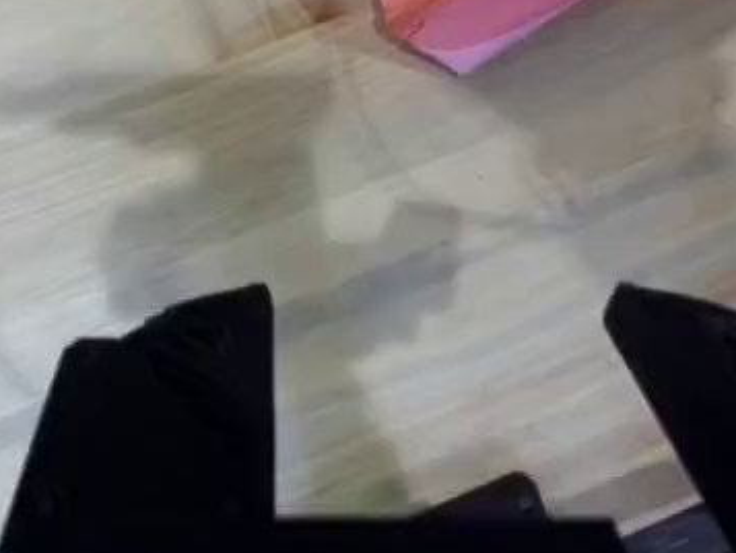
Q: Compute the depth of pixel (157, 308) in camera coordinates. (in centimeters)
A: Roughly 40.4 cm from the viewpoint.
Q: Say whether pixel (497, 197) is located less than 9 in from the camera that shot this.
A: no
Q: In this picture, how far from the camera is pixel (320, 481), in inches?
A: Looks like 17.6 in.
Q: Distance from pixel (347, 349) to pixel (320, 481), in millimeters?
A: About 81 mm apart.
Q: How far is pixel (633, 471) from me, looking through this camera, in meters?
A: I'd say 0.502 m.
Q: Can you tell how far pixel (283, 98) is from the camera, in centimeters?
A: About 40.4 cm.
